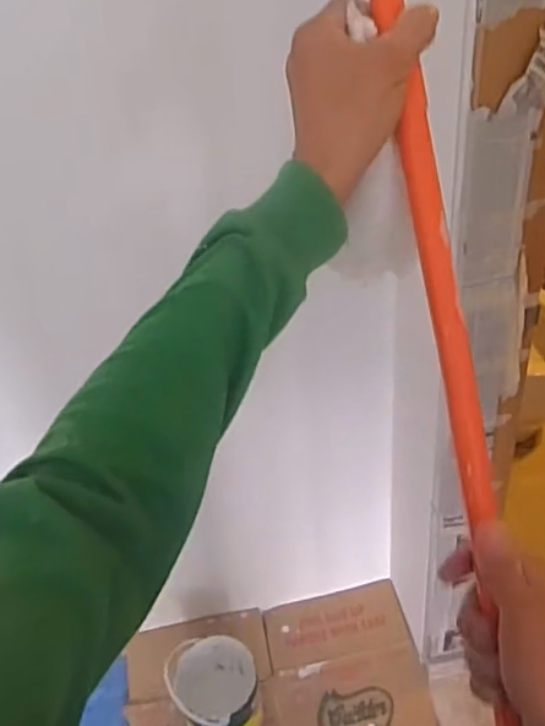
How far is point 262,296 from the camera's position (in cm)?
40.3

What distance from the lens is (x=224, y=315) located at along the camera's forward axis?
1.333 feet

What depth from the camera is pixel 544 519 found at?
204.4 centimetres

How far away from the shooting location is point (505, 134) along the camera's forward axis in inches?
32.27

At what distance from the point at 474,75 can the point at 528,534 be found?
1514mm

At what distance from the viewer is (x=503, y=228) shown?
917mm

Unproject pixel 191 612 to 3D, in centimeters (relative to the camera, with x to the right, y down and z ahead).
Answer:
(-19.1, 59.2, 171.8)

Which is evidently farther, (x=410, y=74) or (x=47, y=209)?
(x=47, y=209)

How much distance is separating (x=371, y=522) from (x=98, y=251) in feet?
2.88

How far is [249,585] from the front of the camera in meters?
1.74

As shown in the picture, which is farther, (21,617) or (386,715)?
(386,715)

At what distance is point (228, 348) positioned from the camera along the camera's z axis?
0.41 metres

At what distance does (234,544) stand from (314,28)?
140.9 cm

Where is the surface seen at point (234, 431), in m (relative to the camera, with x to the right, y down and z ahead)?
(-0.080, 0.145, 1.517)

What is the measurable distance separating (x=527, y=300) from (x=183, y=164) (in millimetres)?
840

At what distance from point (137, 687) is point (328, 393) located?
800 millimetres

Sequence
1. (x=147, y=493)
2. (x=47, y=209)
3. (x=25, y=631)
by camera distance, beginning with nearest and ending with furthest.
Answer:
(x=25, y=631)
(x=147, y=493)
(x=47, y=209)

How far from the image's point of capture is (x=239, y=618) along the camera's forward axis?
1.77 m

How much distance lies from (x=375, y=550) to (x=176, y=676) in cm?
51.9

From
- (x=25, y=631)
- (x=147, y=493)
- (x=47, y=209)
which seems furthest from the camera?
(x=47, y=209)

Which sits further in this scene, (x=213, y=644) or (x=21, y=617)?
(x=213, y=644)

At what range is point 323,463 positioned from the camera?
157.7 centimetres

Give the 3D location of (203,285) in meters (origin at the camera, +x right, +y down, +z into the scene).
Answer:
(-0.040, -0.045, 0.412)
